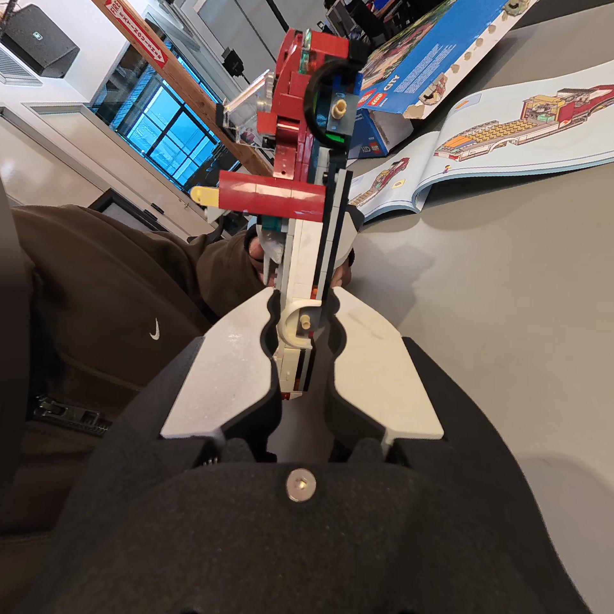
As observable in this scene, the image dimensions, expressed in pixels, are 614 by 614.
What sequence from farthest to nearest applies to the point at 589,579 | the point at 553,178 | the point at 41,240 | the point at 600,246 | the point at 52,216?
the point at 52,216
the point at 41,240
the point at 553,178
the point at 600,246
the point at 589,579

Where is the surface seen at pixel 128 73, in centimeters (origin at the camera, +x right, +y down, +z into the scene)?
(-248.6, -325.1, 358.5)

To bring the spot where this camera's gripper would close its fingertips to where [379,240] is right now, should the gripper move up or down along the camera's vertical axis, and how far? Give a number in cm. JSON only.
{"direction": "up", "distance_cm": 6.6}

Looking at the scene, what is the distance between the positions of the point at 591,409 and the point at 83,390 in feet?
1.10

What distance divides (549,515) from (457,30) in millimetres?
481

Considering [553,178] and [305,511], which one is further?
[553,178]

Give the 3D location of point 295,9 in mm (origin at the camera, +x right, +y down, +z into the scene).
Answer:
(-174, -4693, 4067)

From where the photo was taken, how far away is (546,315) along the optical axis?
147 millimetres

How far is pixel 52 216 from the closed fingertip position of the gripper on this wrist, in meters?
0.32

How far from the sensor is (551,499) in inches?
4.29

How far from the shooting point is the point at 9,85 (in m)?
2.39

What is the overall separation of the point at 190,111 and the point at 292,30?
548.8cm

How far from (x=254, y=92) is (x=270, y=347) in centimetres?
10.9

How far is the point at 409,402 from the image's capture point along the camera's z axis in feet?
0.23

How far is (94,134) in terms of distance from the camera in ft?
9.98

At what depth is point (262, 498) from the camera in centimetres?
4.8

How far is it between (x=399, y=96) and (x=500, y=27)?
0.411ft

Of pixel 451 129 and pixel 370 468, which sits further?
pixel 451 129

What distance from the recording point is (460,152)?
0.765 feet

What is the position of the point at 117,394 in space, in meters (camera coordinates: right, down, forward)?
(-0.171, 0.079, 0.233)

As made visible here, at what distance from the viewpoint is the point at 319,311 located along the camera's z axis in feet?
0.48

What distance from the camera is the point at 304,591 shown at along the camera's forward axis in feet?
0.12

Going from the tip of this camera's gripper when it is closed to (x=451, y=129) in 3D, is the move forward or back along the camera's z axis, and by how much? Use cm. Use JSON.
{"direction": "forward", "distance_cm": 11.7}

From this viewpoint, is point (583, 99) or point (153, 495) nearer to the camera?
point (153, 495)

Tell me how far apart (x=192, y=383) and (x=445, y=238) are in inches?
9.26

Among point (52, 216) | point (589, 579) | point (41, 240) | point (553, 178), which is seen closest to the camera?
point (589, 579)

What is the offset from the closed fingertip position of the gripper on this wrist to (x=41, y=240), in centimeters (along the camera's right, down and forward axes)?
(-25.9, -5.7, 10.8)
